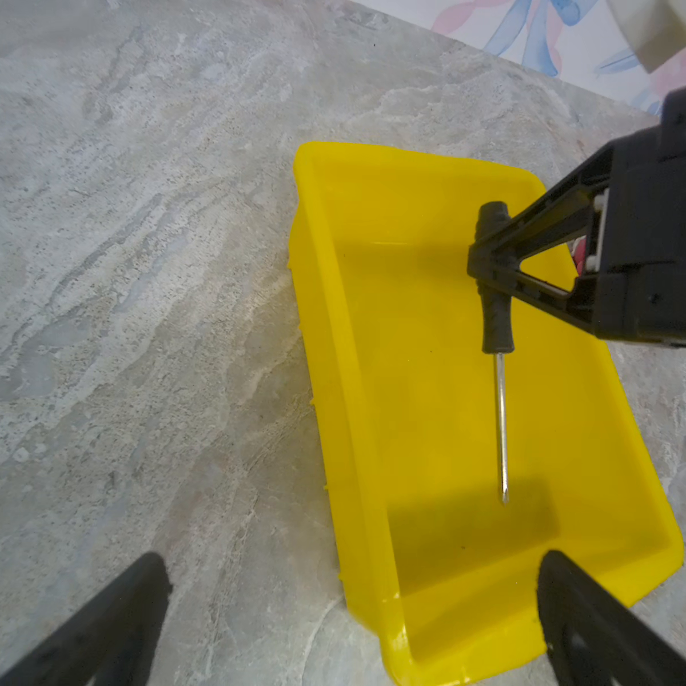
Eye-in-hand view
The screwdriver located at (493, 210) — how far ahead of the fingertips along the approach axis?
about 14.9 centimeters
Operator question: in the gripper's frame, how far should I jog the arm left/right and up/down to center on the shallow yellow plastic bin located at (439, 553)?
right 5.3 centimeters, down 11.7 centimeters
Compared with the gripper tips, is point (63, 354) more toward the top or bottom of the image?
top
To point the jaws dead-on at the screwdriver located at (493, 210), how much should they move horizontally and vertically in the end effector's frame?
right 7.6 centimeters, up 5.8 centimeters
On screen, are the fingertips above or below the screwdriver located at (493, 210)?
below
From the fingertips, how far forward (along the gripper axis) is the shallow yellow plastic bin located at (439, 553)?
about 9.2 centimeters
